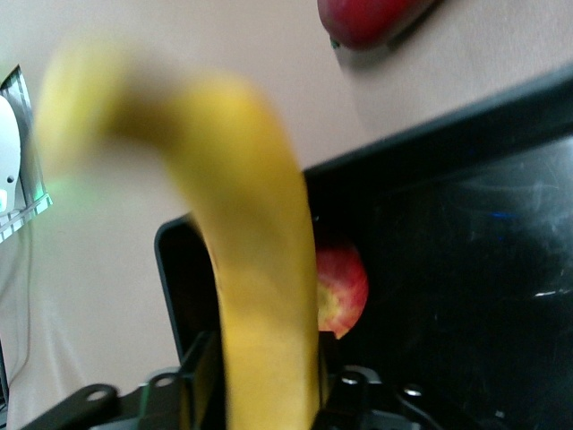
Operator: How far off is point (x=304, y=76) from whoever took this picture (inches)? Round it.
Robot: It's 10 in away.
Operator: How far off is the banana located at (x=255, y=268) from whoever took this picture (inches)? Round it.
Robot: It's 5 in away.
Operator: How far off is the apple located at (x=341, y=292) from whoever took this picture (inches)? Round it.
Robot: It's 7 in away.
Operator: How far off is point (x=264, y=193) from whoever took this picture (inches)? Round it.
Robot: It's 5 in away.
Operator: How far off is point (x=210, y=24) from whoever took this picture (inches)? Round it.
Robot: It's 11 in away.
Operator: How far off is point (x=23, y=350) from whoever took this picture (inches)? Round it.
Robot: It's 21 in away.
